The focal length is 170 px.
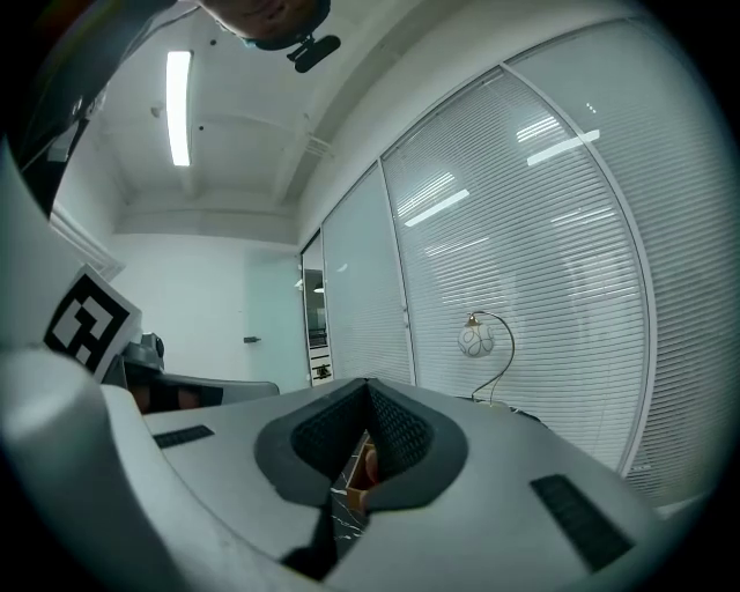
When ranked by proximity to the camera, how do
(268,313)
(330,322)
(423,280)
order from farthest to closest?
1. (268,313)
2. (330,322)
3. (423,280)

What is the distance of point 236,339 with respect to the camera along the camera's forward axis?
208.0 centimetres

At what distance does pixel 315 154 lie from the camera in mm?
2154

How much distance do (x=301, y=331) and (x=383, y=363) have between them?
1.934m

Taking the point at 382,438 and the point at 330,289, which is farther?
the point at 330,289

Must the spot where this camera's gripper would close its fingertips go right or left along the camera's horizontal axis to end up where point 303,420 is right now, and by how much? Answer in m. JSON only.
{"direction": "left", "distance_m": 0.020}

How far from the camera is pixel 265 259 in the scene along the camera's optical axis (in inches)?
99.44

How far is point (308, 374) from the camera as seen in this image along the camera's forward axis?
260.0 cm

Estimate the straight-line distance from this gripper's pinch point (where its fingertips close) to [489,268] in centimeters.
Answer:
79.6

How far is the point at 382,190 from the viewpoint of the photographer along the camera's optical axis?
4.057ft

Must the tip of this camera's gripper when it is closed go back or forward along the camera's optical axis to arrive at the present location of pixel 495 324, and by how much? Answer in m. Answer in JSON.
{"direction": "forward", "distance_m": 0.542}

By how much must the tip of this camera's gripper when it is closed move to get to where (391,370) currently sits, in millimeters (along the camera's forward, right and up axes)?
(1014, 155, -485)

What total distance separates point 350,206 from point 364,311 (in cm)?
102.9

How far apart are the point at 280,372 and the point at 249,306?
43.21 inches

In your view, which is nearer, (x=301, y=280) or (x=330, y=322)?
(x=330, y=322)

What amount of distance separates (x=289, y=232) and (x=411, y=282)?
2.654 m

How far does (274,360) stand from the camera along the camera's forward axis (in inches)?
92.10

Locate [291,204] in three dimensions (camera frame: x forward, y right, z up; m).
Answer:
(2.950, -1.473, 1.664)

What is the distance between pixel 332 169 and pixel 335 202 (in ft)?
1.976

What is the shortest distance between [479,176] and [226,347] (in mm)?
3152

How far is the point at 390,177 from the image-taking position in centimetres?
116.3

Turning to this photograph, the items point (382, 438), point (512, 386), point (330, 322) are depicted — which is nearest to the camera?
point (382, 438)

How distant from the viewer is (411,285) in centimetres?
102.4

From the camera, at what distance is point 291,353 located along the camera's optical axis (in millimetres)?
2526

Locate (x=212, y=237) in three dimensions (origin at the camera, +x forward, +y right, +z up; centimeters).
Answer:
(206.3, -240.4, 82.6)

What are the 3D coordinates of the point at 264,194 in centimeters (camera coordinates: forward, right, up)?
(265.5, -191.8, 176.5)
